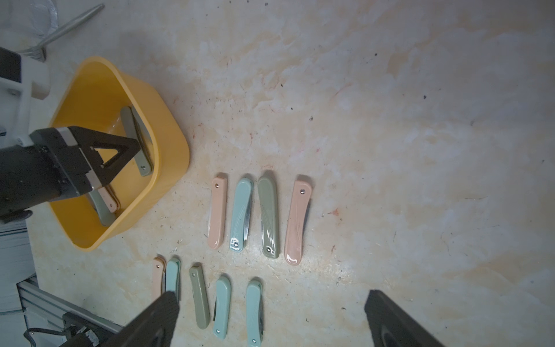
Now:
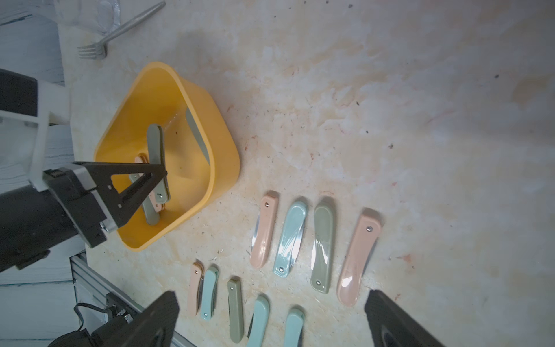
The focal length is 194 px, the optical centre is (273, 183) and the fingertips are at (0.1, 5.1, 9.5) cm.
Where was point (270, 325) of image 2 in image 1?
[233, 303]
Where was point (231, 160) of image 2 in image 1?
[179, 146]
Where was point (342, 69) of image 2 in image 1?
[266, 57]
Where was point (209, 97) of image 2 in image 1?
[153, 90]
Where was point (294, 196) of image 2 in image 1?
[240, 175]
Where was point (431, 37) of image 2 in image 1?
[328, 26]
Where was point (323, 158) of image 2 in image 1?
[261, 136]
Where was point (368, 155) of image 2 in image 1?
[295, 129]
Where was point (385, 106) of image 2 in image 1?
[303, 85]
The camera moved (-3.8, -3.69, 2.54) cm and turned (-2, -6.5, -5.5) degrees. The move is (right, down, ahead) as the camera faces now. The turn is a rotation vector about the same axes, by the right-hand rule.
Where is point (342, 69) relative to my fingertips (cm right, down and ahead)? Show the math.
Match in image 1: (266, 57)
Lens distortion: small
Corrected for the turn = (266, 57) rotated by (2, 6.5, 5.5) degrees = (301, 47)
Parallax in x = 301 − 342 = -41 px
Pixels from centre = 301 − 273 = 28 px
Depth = (focal length × move right − pixels from centre × move ahead) / parallax = (194 × (-3.8) − 28 × 2.54) / (-41) = (-737.2 − 71.12) / (-41) = -808.32 / (-41) = 19.7 cm
Right of the camera ≈ 7.0 cm
Down from the camera ≈ -10.8 cm
From the fingertips = (right, down, depth) − fingertips = (7.0, -10.8, 19.7) − (0.1, 5.1, 9.5) = (6.9, -15.9, 10.2) cm
Between the fingers? no
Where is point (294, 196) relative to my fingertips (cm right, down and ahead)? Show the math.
Match in image 1: (240, 175)
Lens distortion: small
Corrected for the turn = (240, 175) rotated by (2, 6.5, 5.5) degrees = (263, 166)
Parallax in x = 263 − 294 = -31 px
Pixels from centre = 263 − 273 = -10 px
Depth = (focal length × move right − pixels from centre × move ahead) / parallax = (194 × (-3.8) − (-10) × 2.54) / (-31) = (-737.2 − (-25.4)) / (-31) = -711.8 / (-31) = 23.0 cm
Right of the camera = (x − centre x) × depth / focal length = (294 − 273) × 23.0 / 194 = 2.5 cm
Down from the camera = (y − centre y) × depth / focal length = (196 − 183) × 23.0 / 194 = 1.5 cm
From the fingertips = (right, down, depth) − fingertips = (2.5, 1.5, 23.0) − (0.1, 5.1, 9.5) = (2.4, -3.6, 13.5) cm
Between the fingers? no
